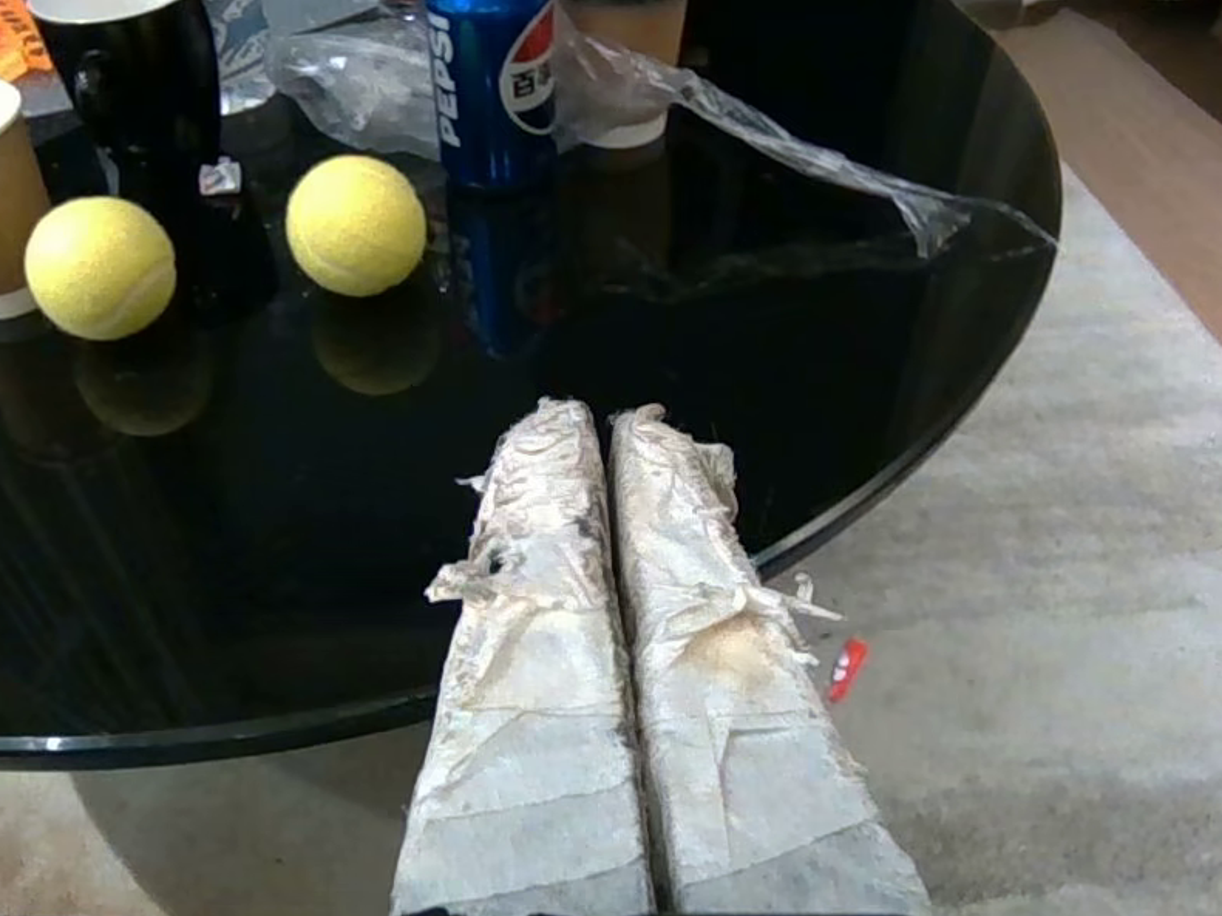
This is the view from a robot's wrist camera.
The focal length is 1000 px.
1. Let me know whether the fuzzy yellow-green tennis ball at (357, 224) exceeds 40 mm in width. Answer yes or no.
yes
